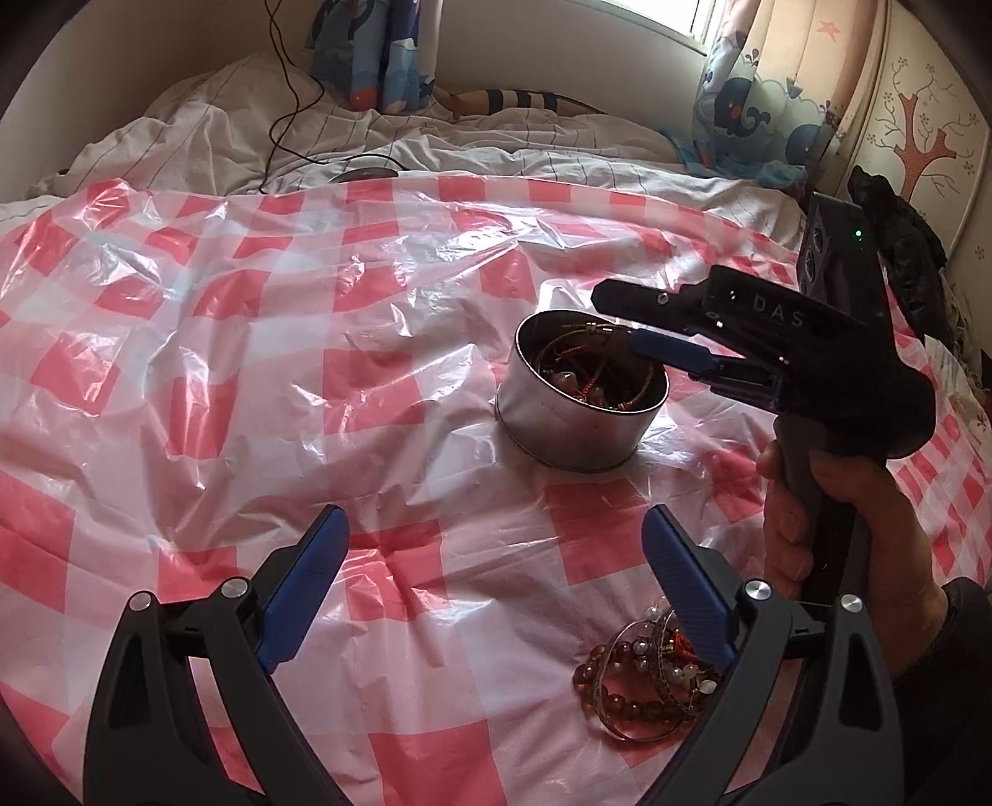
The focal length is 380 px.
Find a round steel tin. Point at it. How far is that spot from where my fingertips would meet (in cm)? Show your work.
Where the fingertips would meet: pixel (492, 503), depth ≈ 13.1 cm
Round steel tin: pixel (577, 428), depth ≈ 19.6 cm
Ahead = object depth − fingertip depth = 19.6 − 13.1 = 6.5 cm
Right of the fingertips ≈ 4.4 cm
Down from the fingertips ≈ -2.2 cm
Straight-line distance = √(ahead² + right² + down²) = √(6.5² + 4.4² + (-2.2)²) = 8.2 cm
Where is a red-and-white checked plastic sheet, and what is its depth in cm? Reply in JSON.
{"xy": [248, 385], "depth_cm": 18.9}
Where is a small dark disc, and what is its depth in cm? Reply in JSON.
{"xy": [366, 174], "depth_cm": 44.0}
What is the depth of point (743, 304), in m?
0.114
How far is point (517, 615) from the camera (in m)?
0.159
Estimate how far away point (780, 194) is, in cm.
68.9
